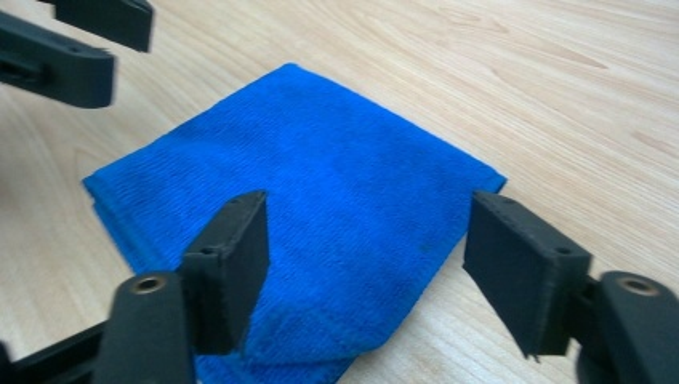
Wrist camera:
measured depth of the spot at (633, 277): 6.4 cm.
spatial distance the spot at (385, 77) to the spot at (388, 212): 12.1 cm.
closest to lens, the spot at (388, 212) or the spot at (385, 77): The spot at (388, 212).
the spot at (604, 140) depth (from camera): 19.8 cm.
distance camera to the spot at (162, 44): 28.4 cm.
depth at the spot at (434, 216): 15.0 cm.
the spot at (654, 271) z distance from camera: 15.3 cm.
